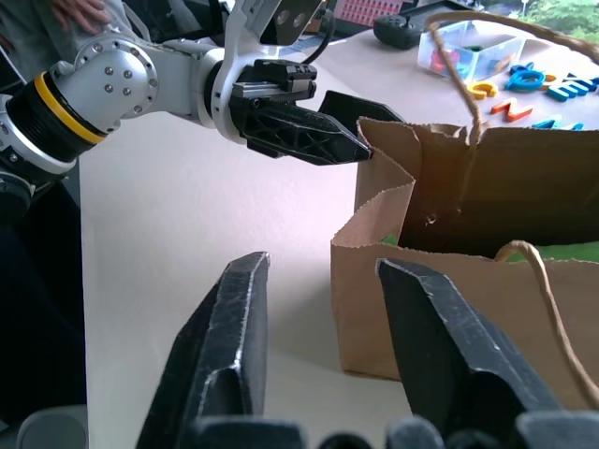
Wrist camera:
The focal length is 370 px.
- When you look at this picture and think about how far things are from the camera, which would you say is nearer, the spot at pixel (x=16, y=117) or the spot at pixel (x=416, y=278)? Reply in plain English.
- From the camera's viewpoint, the closer of the spot at pixel (x=16, y=117) and the spot at pixel (x=416, y=278) is the spot at pixel (x=416, y=278).
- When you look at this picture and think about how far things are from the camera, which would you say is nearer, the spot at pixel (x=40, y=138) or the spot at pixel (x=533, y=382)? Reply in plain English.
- From the camera's viewpoint, the closer of the spot at pixel (x=40, y=138) and the spot at pixel (x=533, y=382) is the spot at pixel (x=533, y=382).
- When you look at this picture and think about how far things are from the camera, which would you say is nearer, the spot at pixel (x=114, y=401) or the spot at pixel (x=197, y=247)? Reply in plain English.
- From the camera's viewpoint, the closer of the spot at pixel (x=114, y=401) and the spot at pixel (x=197, y=247) is the spot at pixel (x=114, y=401).
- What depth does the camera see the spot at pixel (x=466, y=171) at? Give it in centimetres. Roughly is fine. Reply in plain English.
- Looking through the camera, the spot at pixel (x=466, y=171) is about 24 cm away.
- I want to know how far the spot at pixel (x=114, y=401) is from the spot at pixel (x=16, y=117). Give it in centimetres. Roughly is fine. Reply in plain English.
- The Euclidean distance from the spot at pixel (x=114, y=401) to the spot at pixel (x=16, y=117) measures 22 cm.
